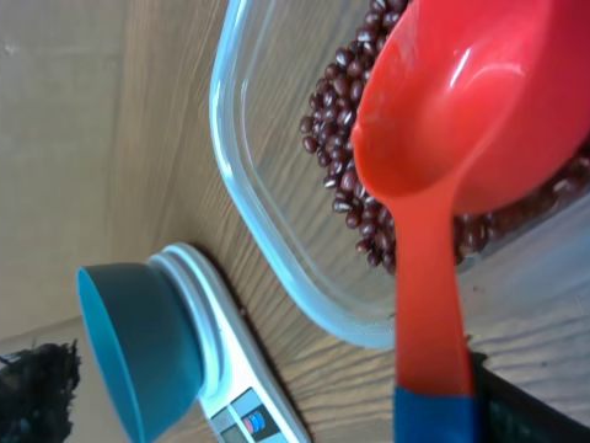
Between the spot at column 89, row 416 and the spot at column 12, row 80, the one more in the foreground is the spot at column 12, row 80.
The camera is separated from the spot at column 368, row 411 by 243 millimetres.
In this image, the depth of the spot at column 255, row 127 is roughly 260 millimetres.
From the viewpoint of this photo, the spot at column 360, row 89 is 152 millimetres away.
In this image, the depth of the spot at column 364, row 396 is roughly 241 millimetres.
